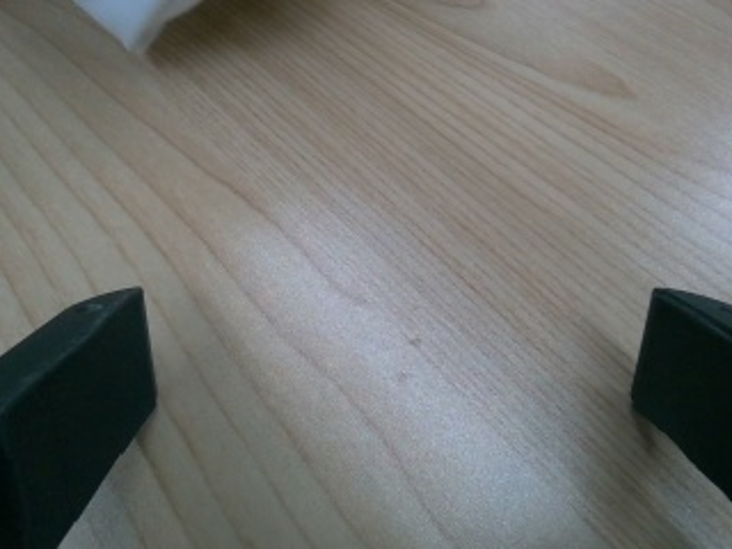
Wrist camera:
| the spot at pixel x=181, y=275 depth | 10.6 cm |
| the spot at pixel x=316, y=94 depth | 13.1 cm |
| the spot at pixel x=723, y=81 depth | 13.7 cm |
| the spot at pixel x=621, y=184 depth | 12.0 cm |
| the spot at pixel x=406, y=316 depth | 10.3 cm |
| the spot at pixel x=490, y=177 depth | 12.0 cm |
